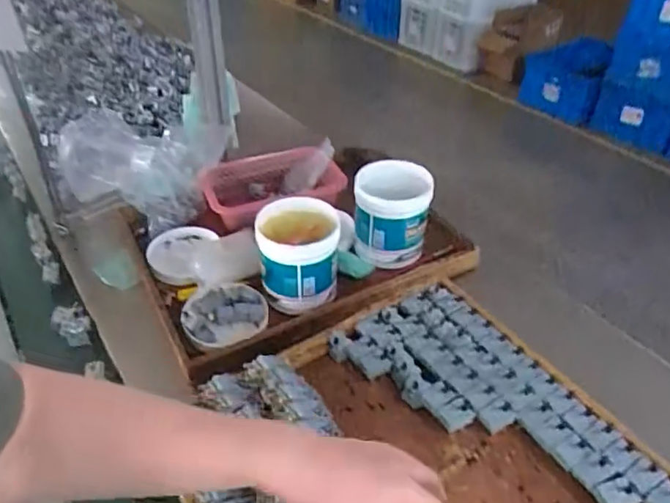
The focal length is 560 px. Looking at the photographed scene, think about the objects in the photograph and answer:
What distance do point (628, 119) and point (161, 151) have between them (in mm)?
2173

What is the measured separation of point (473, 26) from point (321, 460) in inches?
94.17

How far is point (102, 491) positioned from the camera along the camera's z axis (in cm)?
39.3

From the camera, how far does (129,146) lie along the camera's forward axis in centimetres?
109.8

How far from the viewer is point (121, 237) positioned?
1.00 metres

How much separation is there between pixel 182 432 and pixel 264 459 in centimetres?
6.3

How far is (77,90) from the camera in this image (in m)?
1.45

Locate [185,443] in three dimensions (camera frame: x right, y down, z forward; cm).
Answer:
(-10.8, 13.8, 39.8)

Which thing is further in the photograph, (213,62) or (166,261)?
(213,62)

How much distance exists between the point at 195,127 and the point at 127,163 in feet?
0.65

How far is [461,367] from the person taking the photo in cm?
62.4

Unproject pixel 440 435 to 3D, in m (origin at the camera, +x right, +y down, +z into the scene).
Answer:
(0.109, 0.192, 0.591)

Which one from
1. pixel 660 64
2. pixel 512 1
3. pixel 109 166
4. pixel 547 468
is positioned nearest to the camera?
pixel 547 468

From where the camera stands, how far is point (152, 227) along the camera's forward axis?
102.8 centimetres

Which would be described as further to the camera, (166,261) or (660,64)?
(660,64)

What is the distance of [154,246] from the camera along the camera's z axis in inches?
38.52

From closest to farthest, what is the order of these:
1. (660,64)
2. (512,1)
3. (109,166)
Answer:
(109,166) < (660,64) < (512,1)

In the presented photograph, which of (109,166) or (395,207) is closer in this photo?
(395,207)

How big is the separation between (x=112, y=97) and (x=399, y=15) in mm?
1664

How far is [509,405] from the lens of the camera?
1.931ft

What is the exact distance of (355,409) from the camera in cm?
64.0

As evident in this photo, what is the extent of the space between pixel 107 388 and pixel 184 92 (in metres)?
0.99

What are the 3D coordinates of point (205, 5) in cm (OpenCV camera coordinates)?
(-34.9, -66.0, 148.3)
